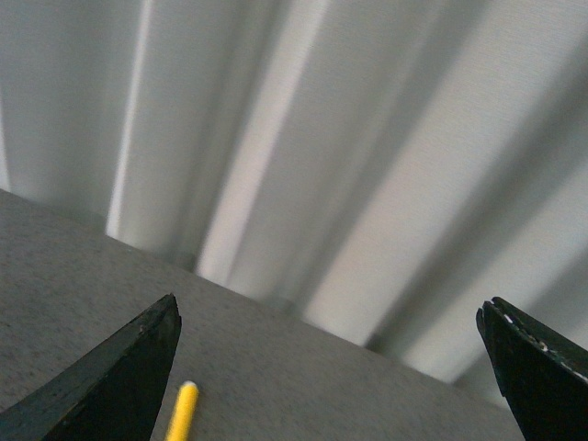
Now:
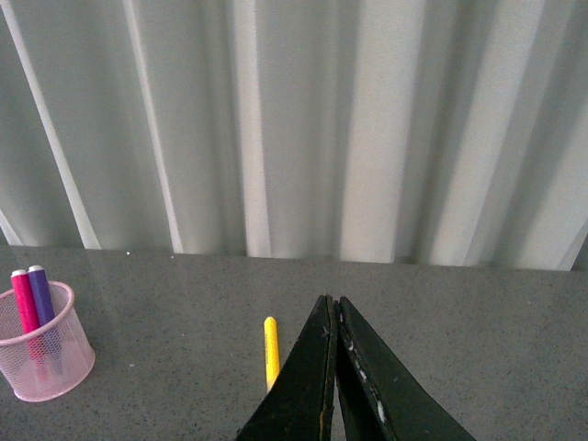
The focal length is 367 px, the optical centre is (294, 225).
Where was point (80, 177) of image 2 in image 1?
[10, 91]
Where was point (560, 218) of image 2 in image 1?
hidden
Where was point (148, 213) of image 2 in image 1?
[91, 171]
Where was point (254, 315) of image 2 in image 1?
[172, 369]
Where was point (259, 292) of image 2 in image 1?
[191, 334]
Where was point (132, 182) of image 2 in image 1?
[85, 126]
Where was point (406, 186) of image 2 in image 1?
[417, 269]
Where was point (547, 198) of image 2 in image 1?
hidden
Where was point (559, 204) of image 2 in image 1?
hidden
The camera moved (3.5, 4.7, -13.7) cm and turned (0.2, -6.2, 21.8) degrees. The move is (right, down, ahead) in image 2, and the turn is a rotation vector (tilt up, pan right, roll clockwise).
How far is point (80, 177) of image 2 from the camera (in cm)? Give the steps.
Same point in image 1: (10, 91)
Lens distortion: small
Corrected for the turn = (10, 91) rotated by (-0.2, 6.2, -21.8) degrees = (42, 202)
Disparity in x = 42 - 80 = -38 px
Pixels from centre = 42 - 294 = -252 px
Depth = (focal length * move right - pixels from centre * move ahead) / disparity = (367 * 3.5 - (-252) * (-13.7)) / (-38) = (1284.5 - 3452.4) / (-38) = -2167.9 / (-38) = 57.1 cm
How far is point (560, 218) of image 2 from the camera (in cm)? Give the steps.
Same point in image 1: hidden, so can't triangulate
Estimated depth ~ 56.3 cm
